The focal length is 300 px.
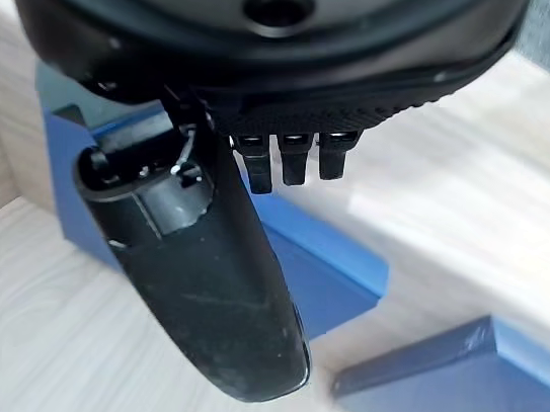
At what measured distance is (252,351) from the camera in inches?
3.02

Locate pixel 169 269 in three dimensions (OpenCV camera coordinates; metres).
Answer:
(-0.022, 0.013, 0.061)

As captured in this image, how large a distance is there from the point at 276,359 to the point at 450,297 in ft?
0.74

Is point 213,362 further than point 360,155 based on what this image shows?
No

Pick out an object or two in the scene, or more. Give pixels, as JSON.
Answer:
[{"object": "blue folder", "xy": [327, 275]}]

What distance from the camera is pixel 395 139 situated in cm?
20.2

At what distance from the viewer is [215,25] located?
0.04 m

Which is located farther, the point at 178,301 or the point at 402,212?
the point at 402,212

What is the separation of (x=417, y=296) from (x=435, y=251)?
0.166 ft

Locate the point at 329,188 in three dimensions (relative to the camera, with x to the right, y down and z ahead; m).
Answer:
(0.040, -0.012, 0.226)

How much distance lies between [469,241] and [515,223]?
0.095ft

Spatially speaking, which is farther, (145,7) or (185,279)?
(185,279)

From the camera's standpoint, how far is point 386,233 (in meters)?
0.24

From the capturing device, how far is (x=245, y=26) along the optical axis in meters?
0.04

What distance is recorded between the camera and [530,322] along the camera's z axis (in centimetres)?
23.9

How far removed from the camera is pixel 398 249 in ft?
0.80

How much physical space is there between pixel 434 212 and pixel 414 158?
0.04m

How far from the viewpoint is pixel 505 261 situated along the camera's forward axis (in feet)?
0.74
